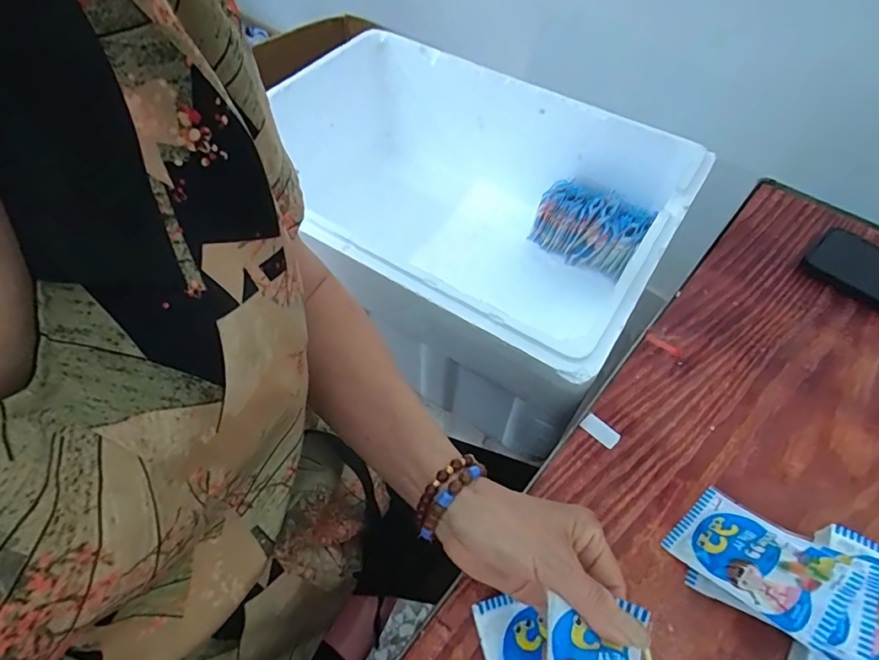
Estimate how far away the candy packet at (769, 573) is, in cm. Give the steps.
Opposite edges: (662, 539), (878, 632)
Actual size ≈ 16.8 cm
Size in pixels = sqrt((878 - 662)^2 + (632 - 539)^2) = 235 px
Focal length ≈ 500 px
Distance = focal length * actual size / size in pixels = 500 * 16.8 / 235 = 35.7 cm
